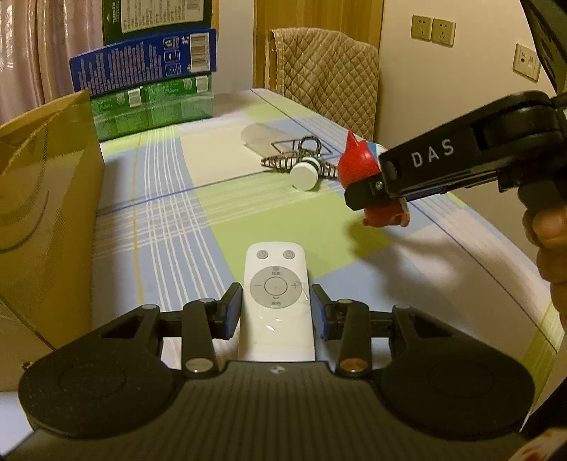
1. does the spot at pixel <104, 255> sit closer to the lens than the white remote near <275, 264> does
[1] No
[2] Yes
1
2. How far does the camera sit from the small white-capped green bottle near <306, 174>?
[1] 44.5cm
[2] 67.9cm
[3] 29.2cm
3
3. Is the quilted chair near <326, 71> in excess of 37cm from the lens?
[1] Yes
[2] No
1
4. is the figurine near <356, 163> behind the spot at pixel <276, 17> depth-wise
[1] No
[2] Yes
1
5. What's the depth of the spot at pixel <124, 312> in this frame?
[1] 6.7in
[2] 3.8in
1
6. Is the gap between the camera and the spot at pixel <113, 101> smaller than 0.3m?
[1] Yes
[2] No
2
